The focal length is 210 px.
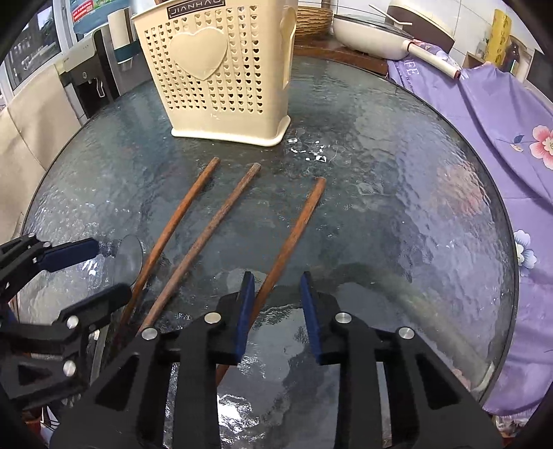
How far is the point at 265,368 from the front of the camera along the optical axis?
104 millimetres

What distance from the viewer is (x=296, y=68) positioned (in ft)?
1.129

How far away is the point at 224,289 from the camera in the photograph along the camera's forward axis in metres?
0.129

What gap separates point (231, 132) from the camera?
0.198 m

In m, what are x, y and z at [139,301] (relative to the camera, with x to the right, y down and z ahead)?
(-0.097, 0.056, 0.121)

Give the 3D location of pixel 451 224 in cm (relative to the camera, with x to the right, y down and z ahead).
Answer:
(17.0, 0.1, 15.5)

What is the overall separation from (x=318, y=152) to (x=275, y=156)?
0.042 m

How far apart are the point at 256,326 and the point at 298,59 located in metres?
0.525

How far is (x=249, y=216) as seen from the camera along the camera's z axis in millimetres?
158

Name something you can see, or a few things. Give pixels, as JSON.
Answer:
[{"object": "white pan", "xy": [373, 35]}]

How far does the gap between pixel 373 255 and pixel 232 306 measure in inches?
4.15

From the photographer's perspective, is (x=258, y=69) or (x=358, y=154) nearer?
(x=258, y=69)

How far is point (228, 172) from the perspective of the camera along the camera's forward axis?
183 millimetres

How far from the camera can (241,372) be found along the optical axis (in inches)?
4.02

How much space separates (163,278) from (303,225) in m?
0.108

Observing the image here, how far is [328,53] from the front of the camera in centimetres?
48.4

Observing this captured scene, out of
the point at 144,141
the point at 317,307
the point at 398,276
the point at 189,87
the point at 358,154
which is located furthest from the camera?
the point at 144,141

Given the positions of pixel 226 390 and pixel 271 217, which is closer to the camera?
pixel 226 390
